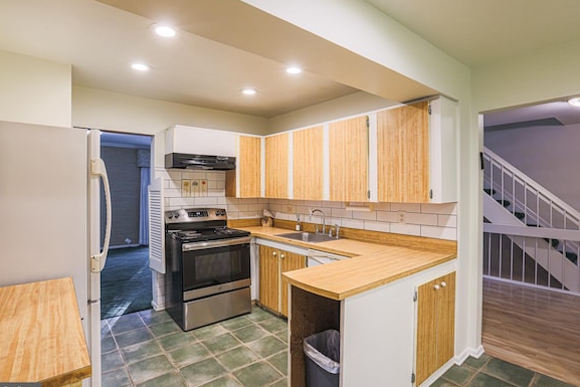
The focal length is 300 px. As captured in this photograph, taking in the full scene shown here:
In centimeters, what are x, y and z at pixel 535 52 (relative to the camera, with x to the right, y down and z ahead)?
(180, -103, 217)

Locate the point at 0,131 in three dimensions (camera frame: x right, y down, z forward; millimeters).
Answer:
(-1518, -327, 1594)

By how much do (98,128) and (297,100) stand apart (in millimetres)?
2142

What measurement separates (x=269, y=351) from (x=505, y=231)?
4138mm

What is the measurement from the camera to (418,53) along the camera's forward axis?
199 centimetres

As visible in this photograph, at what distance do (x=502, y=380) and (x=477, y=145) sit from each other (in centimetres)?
180

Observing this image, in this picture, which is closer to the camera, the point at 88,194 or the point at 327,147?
the point at 88,194

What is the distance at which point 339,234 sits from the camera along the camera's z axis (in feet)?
11.0

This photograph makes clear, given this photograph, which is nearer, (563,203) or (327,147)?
(327,147)

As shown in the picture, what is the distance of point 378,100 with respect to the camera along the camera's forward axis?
298cm

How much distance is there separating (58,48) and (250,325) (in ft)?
9.52

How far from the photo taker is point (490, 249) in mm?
4966

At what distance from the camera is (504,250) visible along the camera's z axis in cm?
529

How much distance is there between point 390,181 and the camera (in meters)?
2.53

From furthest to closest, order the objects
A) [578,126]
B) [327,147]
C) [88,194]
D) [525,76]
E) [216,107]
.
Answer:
[578,126], [216,107], [327,147], [525,76], [88,194]

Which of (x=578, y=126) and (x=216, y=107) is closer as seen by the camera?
(x=216, y=107)

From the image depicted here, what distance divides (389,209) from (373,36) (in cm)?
172

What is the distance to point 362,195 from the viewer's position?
273cm

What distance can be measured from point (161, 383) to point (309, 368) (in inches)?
46.9

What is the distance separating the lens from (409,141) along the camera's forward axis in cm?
238

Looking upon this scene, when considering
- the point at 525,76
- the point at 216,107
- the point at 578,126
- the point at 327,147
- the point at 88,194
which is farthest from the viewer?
the point at 578,126

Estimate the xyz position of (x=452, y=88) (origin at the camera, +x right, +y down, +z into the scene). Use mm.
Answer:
(1260, -809, 2305)

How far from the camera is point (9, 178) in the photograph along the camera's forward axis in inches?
63.5
